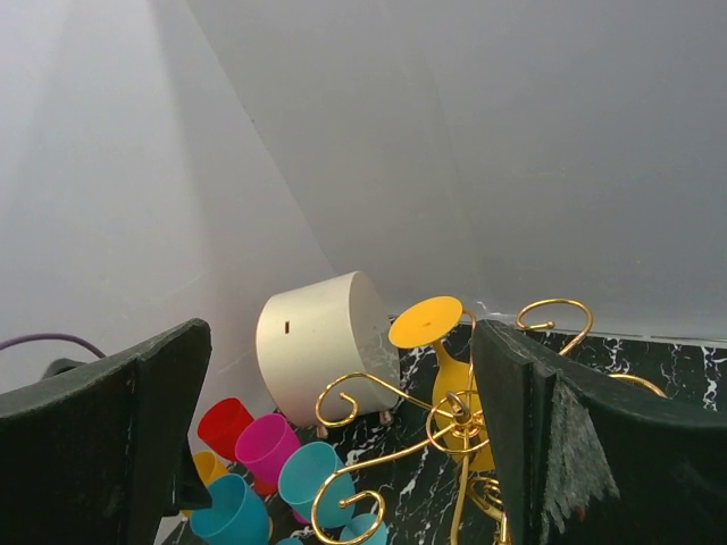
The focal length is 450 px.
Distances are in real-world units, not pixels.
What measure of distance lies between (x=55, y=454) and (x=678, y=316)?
807 mm

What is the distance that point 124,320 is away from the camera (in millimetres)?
756

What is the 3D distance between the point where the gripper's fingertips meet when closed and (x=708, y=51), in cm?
56.8

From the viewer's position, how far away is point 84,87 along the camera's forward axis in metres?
0.70

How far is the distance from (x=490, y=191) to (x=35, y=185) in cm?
70.3

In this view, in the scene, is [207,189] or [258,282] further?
[258,282]

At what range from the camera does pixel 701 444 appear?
52mm

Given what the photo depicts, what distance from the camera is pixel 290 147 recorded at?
36.69 inches

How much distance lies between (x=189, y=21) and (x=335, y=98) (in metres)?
0.32

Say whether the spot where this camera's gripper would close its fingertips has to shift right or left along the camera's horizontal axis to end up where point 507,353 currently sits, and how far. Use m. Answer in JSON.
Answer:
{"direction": "right", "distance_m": 0.045}

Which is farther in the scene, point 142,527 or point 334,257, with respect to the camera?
point 334,257

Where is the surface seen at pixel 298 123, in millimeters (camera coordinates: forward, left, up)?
(879, 131, 303)

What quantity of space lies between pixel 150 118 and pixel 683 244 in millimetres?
866

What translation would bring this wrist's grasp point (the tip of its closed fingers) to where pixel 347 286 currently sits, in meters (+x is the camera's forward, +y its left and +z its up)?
(0.571, 0.020, 0.001)

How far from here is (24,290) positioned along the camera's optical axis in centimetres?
65.3

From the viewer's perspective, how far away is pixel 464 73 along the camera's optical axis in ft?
2.12

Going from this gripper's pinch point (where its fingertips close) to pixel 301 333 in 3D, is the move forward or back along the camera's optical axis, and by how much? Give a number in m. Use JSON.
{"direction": "forward", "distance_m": 0.542}

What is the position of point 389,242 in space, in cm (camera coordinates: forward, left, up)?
(94.6, -5.2, 7.2)

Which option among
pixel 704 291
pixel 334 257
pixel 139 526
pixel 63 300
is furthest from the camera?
pixel 334 257

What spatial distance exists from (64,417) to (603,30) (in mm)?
640

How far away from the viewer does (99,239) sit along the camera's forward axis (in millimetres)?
724

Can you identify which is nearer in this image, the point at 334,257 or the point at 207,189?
the point at 207,189

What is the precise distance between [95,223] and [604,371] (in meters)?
0.84

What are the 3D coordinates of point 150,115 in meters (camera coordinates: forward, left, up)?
(0.778, 0.376, 0.283)

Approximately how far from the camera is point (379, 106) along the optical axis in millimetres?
758

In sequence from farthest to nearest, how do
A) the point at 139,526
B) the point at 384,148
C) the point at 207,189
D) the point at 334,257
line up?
the point at 334,257, the point at 207,189, the point at 384,148, the point at 139,526

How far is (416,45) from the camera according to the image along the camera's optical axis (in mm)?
661
